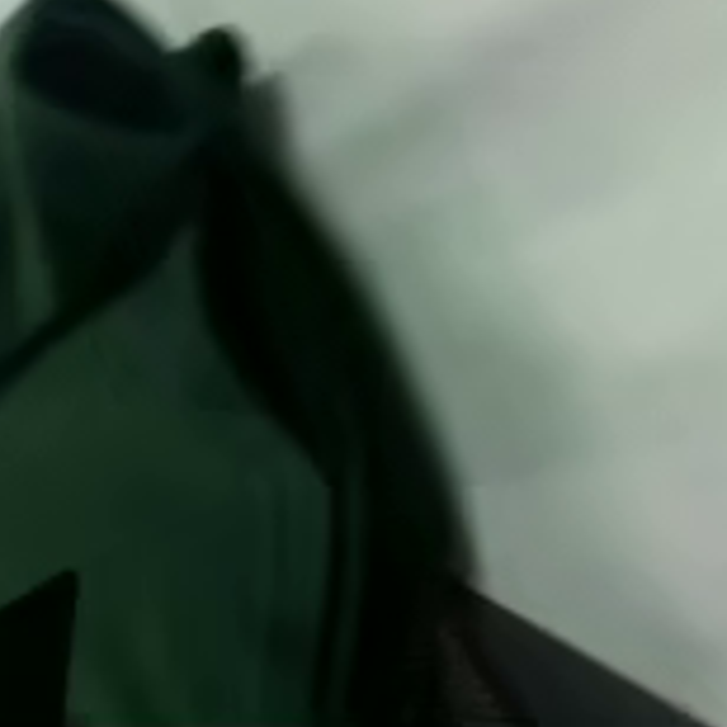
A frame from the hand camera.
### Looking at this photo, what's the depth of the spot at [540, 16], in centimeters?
13.3 cm

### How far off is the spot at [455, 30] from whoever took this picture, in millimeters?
140 mm

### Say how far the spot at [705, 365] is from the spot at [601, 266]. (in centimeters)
1.7 cm

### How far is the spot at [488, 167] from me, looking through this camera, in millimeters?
141 mm

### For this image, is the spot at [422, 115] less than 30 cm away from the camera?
yes

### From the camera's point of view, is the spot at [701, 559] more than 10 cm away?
yes

